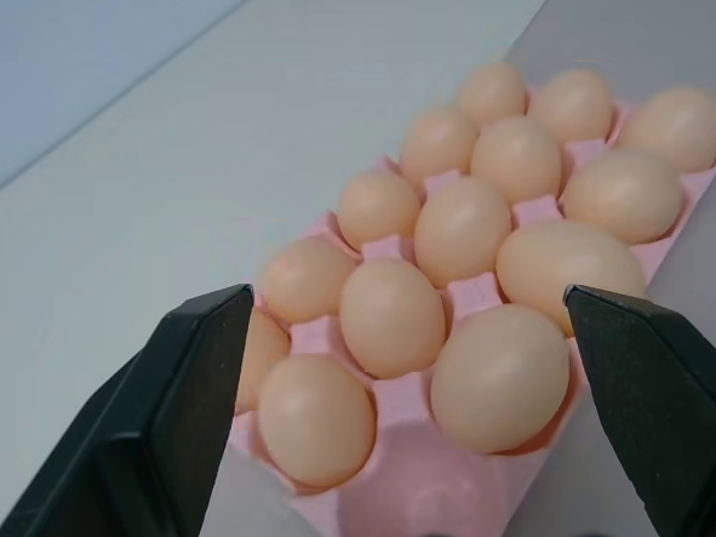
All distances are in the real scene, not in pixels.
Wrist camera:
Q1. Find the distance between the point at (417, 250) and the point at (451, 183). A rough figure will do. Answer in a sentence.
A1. A straight line from the point at (417, 250) to the point at (451, 183) would be 31 millimetres long.

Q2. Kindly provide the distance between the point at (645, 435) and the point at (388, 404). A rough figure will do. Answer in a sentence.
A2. Measured point to point, the point at (645, 435) and the point at (388, 404) are 89 millimetres apart.

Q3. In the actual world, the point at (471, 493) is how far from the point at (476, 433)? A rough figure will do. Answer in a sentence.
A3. The point at (471, 493) and the point at (476, 433) sit about 21 millimetres from each other.

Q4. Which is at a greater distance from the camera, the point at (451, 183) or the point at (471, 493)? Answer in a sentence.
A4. Between the point at (451, 183) and the point at (471, 493), the object deeper in the scene is the point at (451, 183).

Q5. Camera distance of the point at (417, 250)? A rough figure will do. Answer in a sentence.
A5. The point at (417, 250) lies at roughly 191 millimetres from the camera.

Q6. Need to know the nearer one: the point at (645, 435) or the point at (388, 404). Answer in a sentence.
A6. Between the point at (645, 435) and the point at (388, 404), the one more in the foreground is the point at (645, 435).

